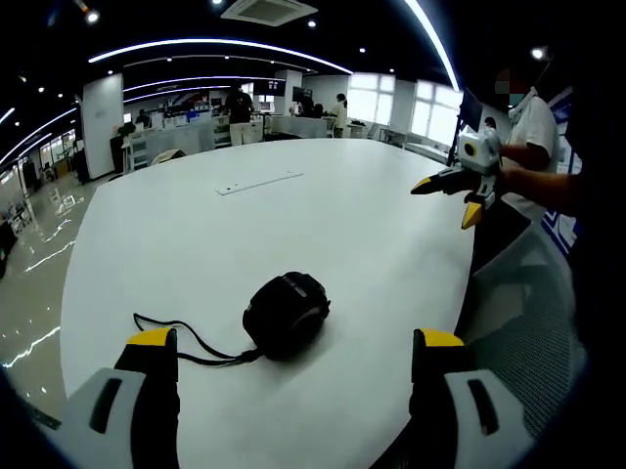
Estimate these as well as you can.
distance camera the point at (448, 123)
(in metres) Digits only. 3.619
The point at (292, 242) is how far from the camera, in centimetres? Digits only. 36.8
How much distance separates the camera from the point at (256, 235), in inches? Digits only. 14.8
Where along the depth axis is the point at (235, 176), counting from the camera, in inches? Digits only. 24.7
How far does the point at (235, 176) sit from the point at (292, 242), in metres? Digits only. 0.393
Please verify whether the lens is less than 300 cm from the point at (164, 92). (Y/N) N
